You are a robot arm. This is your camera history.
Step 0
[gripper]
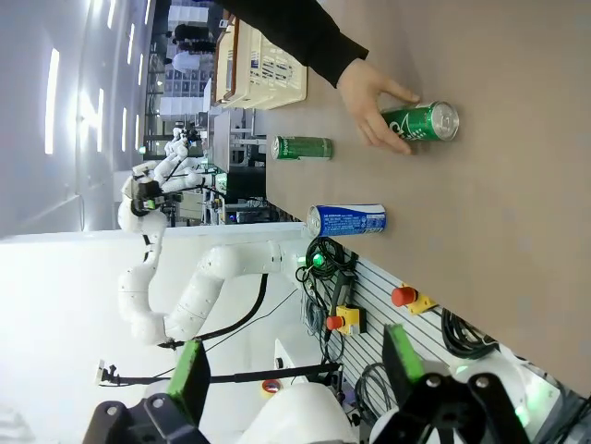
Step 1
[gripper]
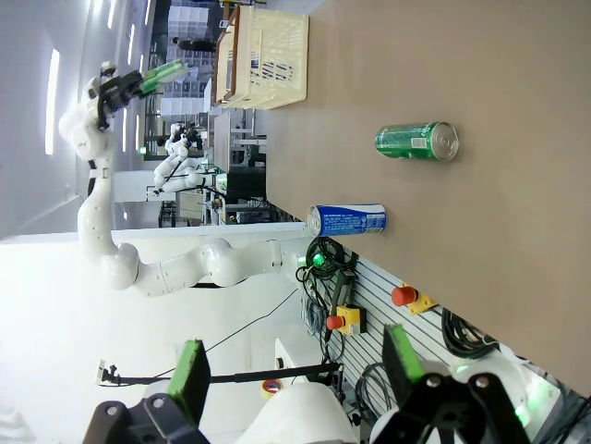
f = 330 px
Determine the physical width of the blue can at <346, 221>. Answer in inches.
~1.9 in
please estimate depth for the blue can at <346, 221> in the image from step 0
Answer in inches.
~21.4 in
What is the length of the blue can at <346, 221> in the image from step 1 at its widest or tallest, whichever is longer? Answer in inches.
~5.4 in
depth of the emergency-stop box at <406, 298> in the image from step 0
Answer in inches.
~23.7 in
